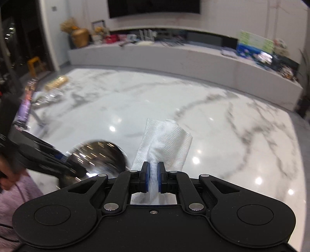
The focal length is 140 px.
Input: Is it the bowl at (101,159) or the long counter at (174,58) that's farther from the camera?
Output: It would be the long counter.
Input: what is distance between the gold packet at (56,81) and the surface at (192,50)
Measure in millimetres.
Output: They're about 1153 millimetres apart.
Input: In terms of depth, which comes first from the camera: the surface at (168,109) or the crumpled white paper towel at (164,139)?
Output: The crumpled white paper towel at (164,139) is closest.
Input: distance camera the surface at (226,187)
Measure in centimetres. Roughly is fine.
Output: Its depth is about 7 centimetres.
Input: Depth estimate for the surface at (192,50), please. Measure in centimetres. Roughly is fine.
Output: About 118 centimetres from the camera.
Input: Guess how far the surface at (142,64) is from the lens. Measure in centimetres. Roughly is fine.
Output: Estimated at 152 centimetres.
